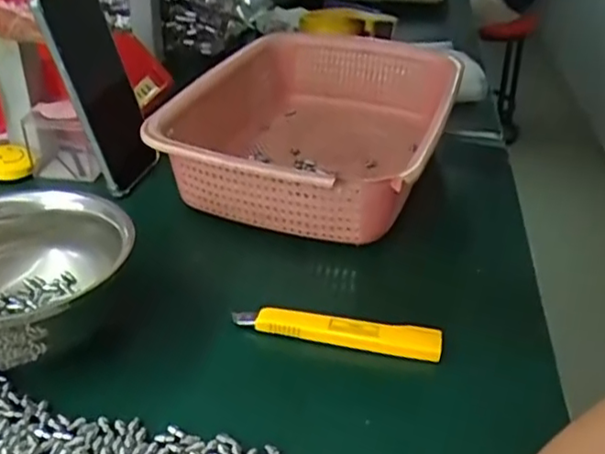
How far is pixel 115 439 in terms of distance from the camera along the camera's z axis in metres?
0.319

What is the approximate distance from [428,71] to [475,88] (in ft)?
0.386

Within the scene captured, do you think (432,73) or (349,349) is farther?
(432,73)

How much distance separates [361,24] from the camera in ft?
2.690

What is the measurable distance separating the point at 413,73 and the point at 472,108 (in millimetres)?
109

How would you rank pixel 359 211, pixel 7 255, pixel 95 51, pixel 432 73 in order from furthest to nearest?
pixel 432 73 → pixel 95 51 → pixel 359 211 → pixel 7 255

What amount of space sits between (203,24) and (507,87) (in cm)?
175.2

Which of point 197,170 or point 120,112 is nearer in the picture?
point 197,170

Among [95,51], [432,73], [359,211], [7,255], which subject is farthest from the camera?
[432,73]

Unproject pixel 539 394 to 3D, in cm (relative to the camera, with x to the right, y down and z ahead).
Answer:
(13.8, 9.8, 36.7)

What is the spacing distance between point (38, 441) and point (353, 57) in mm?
472

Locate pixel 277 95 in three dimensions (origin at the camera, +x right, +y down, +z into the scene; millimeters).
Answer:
(-27, -140, 669)

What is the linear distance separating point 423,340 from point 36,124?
376mm

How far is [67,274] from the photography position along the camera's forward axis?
40.5cm

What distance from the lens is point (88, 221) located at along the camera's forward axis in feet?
1.297

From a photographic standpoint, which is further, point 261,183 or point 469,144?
point 469,144

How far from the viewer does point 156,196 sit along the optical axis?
0.528m

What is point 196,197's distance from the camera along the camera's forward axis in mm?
486

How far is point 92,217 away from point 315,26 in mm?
557

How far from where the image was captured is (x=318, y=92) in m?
0.670

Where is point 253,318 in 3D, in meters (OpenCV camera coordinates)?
(-0.031, 0.057, 0.393)

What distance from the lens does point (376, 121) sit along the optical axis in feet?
2.171

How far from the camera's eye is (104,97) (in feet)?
1.658
